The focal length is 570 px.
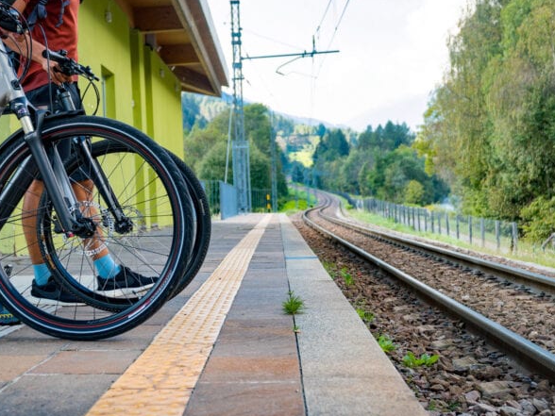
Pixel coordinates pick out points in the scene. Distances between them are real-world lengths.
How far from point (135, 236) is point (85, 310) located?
803 millimetres

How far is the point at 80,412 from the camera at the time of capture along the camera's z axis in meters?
1.64

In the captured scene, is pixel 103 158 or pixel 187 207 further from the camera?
pixel 103 158

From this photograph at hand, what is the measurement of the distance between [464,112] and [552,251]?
15.1 metres

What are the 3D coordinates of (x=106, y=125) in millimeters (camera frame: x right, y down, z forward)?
(-698, -334, 2314)

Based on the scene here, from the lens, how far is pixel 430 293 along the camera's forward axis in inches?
207

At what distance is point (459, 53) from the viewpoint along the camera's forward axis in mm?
31453

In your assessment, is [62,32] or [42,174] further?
[62,32]

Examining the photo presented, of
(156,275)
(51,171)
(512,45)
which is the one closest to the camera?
(51,171)

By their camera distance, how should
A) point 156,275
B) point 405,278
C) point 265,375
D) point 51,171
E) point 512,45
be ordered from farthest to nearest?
point 512,45
point 405,278
point 156,275
point 51,171
point 265,375

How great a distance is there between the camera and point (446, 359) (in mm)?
3283

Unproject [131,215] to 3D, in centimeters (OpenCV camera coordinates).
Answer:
(-67, 3, 259)

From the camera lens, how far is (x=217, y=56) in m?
16.4

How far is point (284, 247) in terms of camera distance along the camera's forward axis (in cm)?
899

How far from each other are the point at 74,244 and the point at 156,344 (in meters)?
0.64

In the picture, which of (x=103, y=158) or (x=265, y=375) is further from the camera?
(x=103, y=158)

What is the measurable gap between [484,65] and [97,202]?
102 feet

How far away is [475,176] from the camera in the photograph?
109 feet

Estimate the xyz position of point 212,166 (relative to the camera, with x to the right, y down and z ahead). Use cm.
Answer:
(-821, -526, 7219)

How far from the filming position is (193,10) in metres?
12.4

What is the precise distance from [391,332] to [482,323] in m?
0.62

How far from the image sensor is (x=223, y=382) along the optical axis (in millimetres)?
1925

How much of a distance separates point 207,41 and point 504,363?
13.2 meters
